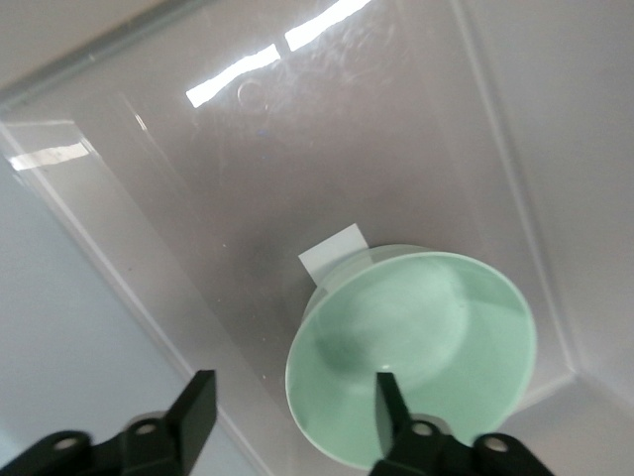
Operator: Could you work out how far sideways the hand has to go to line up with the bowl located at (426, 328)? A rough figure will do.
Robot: Right by 7cm
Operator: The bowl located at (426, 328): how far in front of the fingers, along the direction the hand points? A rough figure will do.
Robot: Around 6cm
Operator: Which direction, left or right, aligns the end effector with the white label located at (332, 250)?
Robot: Right
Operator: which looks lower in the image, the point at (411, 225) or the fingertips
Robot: The fingertips
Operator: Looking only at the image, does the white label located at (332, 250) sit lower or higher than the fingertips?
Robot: Higher
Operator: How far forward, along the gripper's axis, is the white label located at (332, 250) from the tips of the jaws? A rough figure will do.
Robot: Around 4cm
